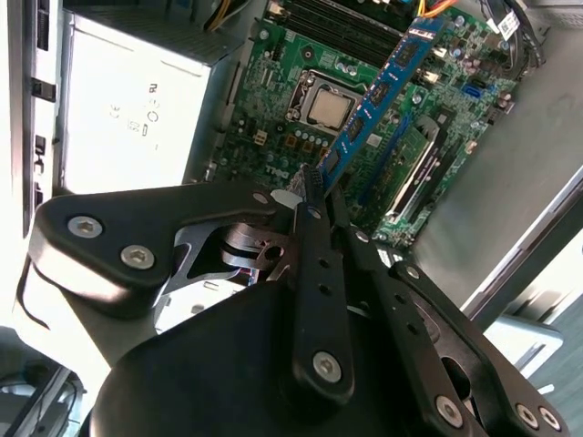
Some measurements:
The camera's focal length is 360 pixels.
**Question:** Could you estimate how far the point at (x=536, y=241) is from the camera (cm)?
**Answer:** The distance from the camera to the point at (x=536, y=241) is 24.5 centimeters.

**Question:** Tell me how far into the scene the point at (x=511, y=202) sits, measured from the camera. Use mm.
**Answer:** The point at (x=511, y=202) appears at a camera distance of 302 millimeters.

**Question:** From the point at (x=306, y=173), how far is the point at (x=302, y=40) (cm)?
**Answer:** The distance of the point at (x=306, y=173) from the point at (x=302, y=40) is about 21.3 centimeters.

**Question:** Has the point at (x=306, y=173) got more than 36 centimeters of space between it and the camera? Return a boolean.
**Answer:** false

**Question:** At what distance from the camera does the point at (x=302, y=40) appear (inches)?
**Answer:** The depth of the point at (x=302, y=40) is 12.8 inches.

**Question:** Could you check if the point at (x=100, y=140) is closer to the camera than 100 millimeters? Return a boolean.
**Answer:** false

